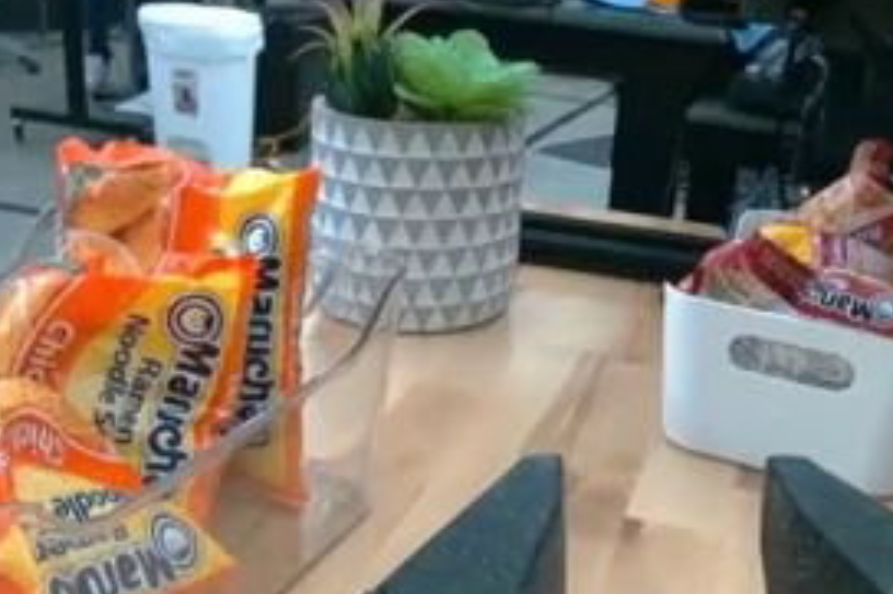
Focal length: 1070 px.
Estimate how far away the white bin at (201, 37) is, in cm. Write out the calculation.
Real span ≈ 42.4 cm
Edges: (149, 85), (254, 85)
Span in pixels = 254 - 149 = 105 px
Distance = focal length × real span / span in pixels = 1070 × 42.4 / 105 = 432.1 cm
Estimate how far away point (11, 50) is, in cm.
555.9
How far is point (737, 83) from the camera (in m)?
1.115
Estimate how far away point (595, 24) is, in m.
1.125
